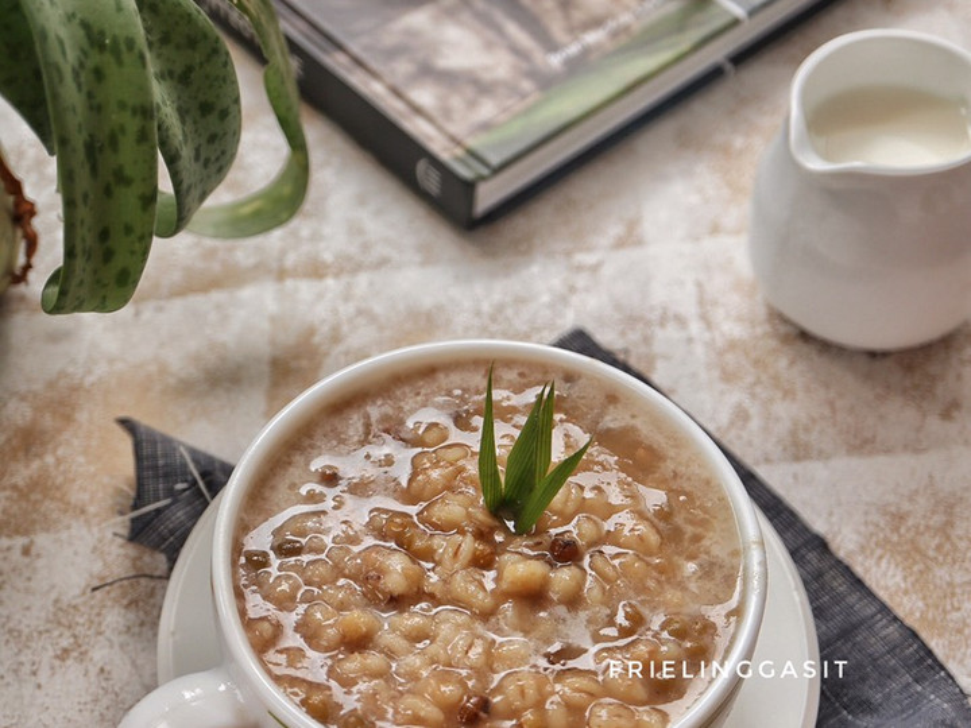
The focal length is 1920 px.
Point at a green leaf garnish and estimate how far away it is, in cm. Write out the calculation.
Pixel: (523, 464)
Opposite edges: (517, 533), (545, 384)
Apparent span = √((545 − 517)² + (533 − 384)²) = 152 px
Actual span ≈ 3.3 cm
Distance = focal length × actual span ÷ apparent span = 1920 × 3.3 ÷ 152 = 41.7 cm
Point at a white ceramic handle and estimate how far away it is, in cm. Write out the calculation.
Pixel: (192, 704)
Opposite edges: (122, 719), (242, 699)
Apparent span = √((242 − 122)² + (719 − 699)²) = 122 px
Actual span ≈ 2.6 cm
Distance = focal length × actual span ÷ apparent span = 1920 × 2.6 ÷ 122 = 40.9 cm
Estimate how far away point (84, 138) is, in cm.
40.6
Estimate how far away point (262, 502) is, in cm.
43.3
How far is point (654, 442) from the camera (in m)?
0.44
